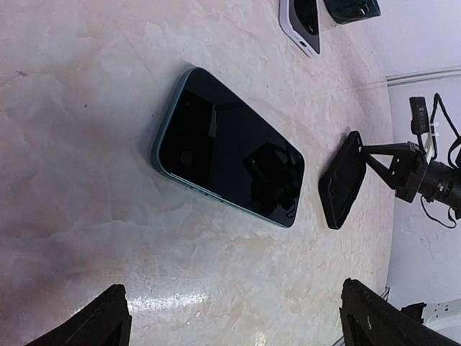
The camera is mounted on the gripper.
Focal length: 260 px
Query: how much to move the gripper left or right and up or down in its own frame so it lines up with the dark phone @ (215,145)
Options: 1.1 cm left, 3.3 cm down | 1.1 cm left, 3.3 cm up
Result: 1.1 cm left, 3.3 cm up
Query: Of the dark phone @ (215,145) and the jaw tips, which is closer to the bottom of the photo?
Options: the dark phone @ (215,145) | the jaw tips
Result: the jaw tips
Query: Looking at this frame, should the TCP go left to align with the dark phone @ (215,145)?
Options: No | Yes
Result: Yes
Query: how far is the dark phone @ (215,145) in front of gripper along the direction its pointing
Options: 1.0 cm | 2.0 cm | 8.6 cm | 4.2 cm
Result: 8.6 cm
